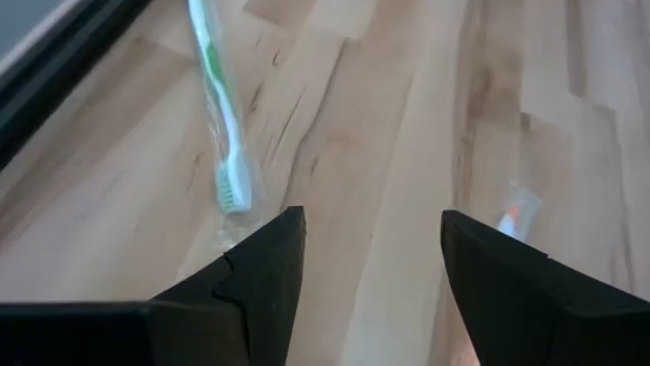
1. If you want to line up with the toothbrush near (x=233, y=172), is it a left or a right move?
left
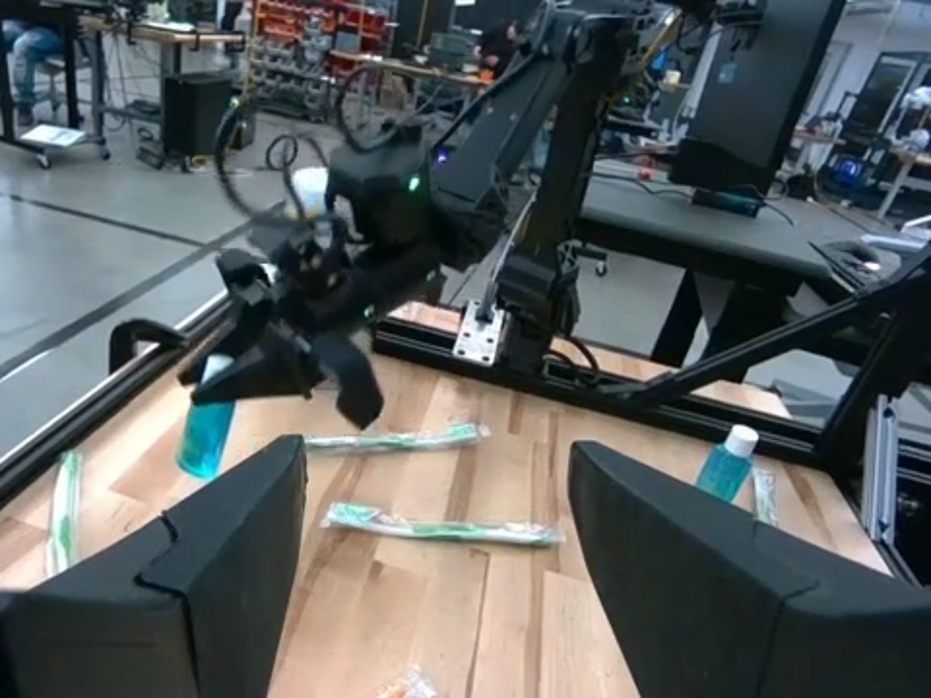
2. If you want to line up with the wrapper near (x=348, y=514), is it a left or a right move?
left
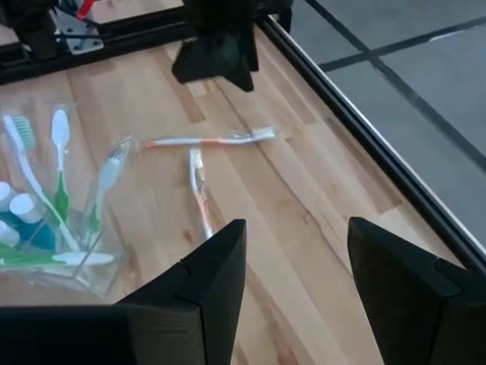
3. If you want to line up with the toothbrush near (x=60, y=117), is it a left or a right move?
left
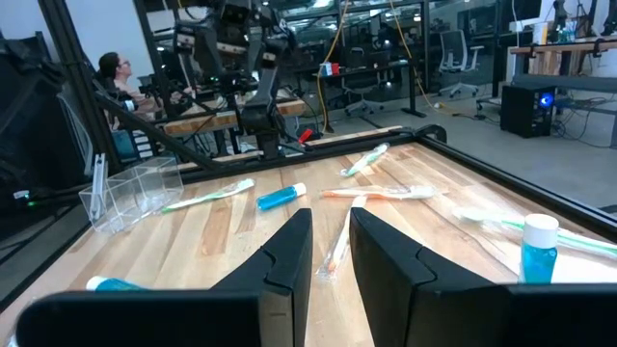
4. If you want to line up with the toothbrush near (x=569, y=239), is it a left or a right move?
right
